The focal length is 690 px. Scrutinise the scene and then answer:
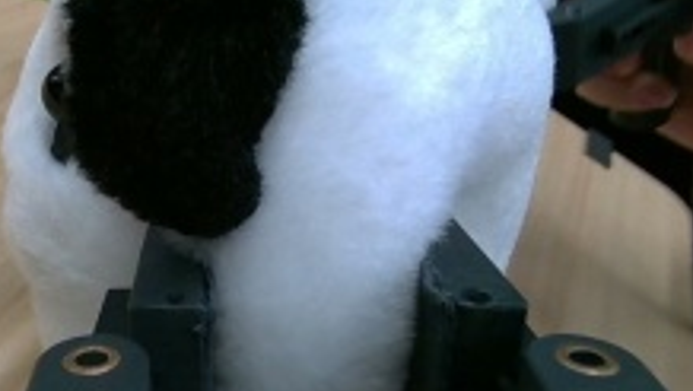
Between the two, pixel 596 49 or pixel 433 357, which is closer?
pixel 433 357

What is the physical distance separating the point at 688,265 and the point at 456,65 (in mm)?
424

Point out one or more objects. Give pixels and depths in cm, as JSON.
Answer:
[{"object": "plush", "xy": [348, 179], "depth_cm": 9.1}]

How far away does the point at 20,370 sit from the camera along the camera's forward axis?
19.0 centimetres

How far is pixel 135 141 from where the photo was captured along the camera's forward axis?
0.087 meters

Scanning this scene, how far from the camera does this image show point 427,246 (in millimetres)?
96

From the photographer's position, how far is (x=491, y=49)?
0.119 m

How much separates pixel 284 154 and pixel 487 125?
30 mm

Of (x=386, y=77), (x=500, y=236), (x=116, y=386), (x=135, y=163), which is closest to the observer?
(x=116, y=386)

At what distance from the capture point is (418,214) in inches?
3.72

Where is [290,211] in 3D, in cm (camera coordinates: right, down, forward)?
(-0.8, 0.2, 9.1)

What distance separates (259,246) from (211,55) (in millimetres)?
25

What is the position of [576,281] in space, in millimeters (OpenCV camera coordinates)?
(122, 47, 396)

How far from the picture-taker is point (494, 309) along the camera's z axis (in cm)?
8.3

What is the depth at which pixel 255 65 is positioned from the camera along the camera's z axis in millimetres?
89

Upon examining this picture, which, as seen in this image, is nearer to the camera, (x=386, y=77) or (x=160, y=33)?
(x=160, y=33)

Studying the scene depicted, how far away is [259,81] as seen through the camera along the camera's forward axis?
0.089m
